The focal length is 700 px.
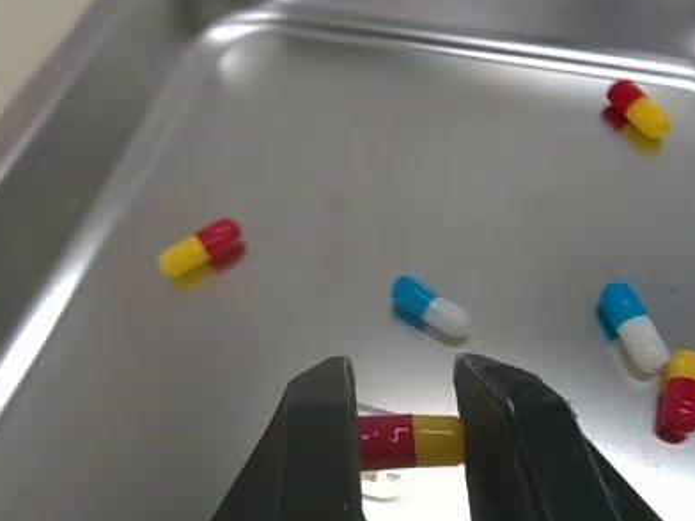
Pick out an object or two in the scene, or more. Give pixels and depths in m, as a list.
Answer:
- red-yellow capsule [406, 438]: 0.096 m

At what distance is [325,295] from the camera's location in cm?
17.2

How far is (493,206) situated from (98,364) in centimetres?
10.7

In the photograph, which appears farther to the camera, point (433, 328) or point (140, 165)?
point (140, 165)

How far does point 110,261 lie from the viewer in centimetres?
18.4

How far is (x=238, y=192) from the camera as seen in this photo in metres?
0.20

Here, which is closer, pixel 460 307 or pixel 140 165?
pixel 460 307

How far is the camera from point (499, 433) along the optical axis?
0.08 meters

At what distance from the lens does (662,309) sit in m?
0.16

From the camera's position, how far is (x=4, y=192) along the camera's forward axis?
17.6 centimetres

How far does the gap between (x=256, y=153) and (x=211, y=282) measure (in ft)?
0.15

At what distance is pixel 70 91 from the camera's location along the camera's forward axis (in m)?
0.20

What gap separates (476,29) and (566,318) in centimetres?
9.7

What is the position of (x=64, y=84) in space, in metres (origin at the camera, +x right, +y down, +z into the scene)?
(-0.078, -0.049, 0.196)

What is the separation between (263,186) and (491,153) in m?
0.06

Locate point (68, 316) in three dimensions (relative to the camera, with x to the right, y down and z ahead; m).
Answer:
(-0.070, 0.014, 0.175)

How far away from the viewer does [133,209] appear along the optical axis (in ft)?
0.64

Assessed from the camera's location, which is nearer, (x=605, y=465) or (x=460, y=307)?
(x=605, y=465)
